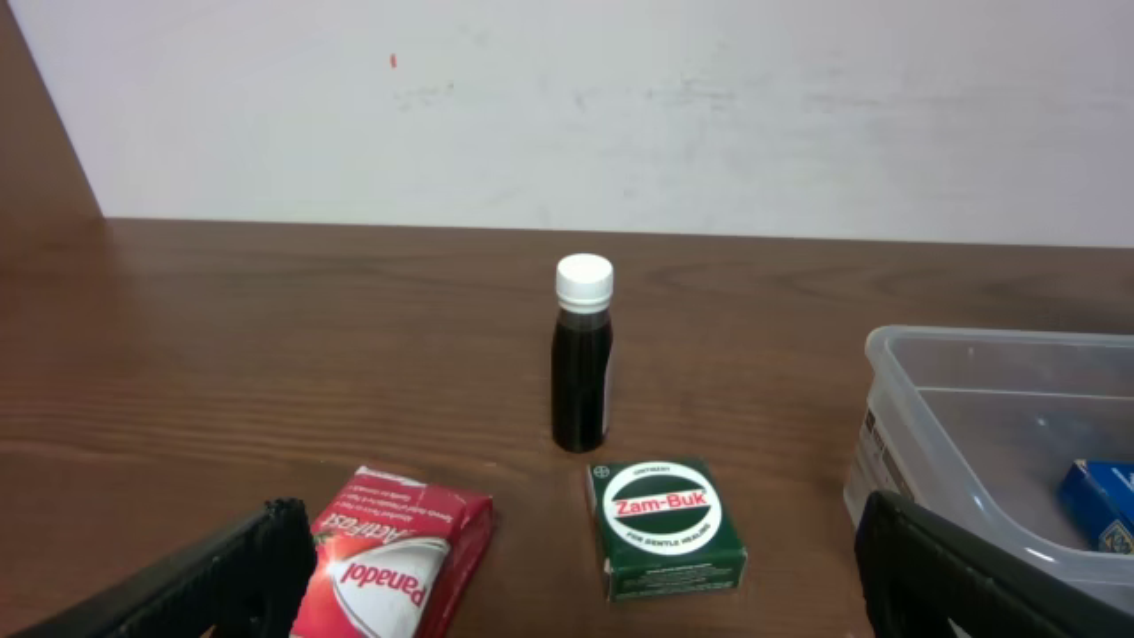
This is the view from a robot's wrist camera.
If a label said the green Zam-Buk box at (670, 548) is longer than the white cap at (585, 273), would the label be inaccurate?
no
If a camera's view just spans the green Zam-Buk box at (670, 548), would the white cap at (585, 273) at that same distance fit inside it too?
yes
